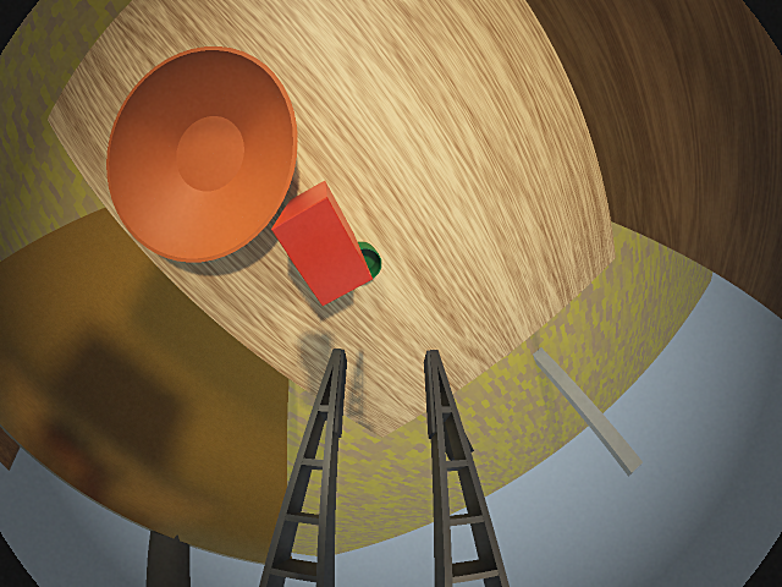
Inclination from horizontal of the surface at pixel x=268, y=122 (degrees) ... 42
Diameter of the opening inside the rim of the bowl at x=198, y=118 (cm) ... 20
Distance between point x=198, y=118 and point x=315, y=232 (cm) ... 21
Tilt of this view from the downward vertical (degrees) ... 31
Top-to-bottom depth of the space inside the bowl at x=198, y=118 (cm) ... 5
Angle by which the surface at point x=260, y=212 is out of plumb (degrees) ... 41
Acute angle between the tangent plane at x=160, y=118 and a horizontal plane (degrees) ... 40
